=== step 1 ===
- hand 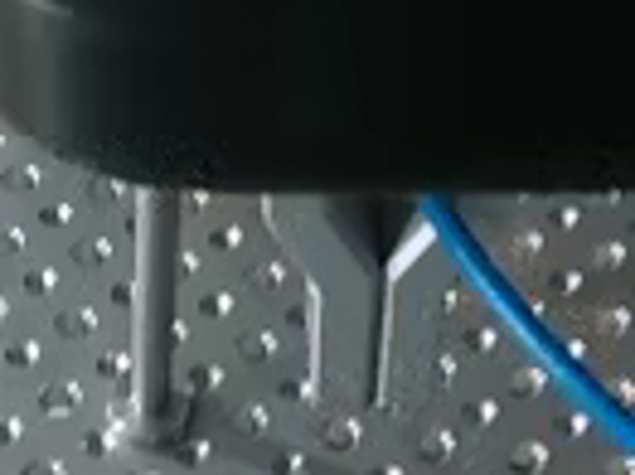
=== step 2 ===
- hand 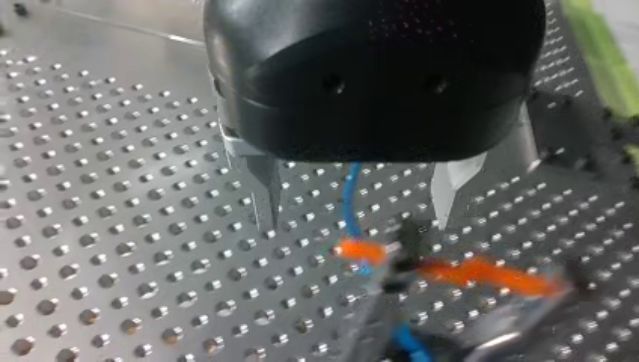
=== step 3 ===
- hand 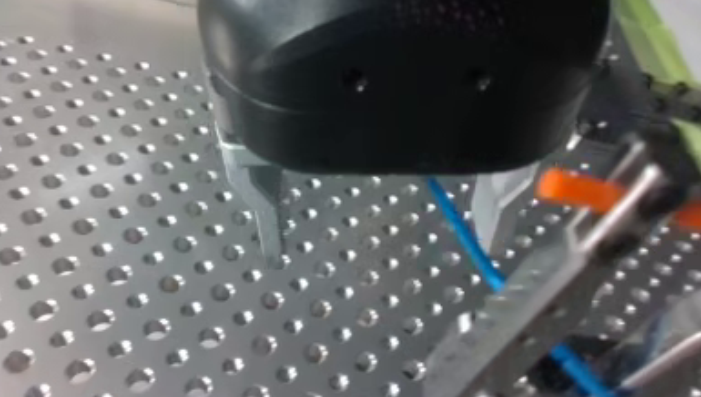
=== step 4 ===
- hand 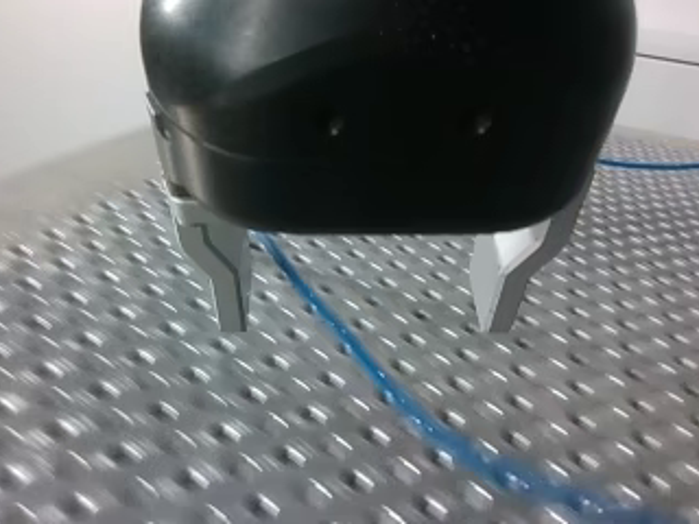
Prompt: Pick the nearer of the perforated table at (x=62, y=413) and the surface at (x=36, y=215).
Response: the perforated table at (x=62, y=413)

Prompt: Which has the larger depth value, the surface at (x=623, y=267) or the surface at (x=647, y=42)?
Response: the surface at (x=647, y=42)

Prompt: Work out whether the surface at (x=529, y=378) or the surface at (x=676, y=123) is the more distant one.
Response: the surface at (x=676, y=123)

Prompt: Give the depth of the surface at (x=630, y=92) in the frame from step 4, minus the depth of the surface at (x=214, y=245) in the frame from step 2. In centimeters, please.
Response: 82.0 centimeters

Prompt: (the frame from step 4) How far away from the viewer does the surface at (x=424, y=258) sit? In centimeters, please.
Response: 32.0 centimeters

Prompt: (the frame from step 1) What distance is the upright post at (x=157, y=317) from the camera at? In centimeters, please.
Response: 28.2 centimeters

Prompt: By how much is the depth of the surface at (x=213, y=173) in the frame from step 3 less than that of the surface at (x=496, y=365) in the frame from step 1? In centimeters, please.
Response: 6.6 centimeters

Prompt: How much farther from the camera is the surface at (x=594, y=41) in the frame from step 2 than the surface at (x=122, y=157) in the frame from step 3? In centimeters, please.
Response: 25.4 centimeters

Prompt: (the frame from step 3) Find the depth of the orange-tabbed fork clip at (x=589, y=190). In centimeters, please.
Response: 5.7 centimeters

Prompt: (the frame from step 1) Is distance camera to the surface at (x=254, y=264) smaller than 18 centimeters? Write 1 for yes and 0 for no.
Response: 0

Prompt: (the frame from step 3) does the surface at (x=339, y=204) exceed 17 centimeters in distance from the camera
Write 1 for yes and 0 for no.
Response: 1

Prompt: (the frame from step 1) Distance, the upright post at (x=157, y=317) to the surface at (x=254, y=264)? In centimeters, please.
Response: 6.1 centimeters

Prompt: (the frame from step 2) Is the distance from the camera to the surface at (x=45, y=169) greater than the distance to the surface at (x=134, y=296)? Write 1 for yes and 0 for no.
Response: 1

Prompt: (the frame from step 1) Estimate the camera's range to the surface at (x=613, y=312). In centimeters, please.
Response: 34.2 centimeters

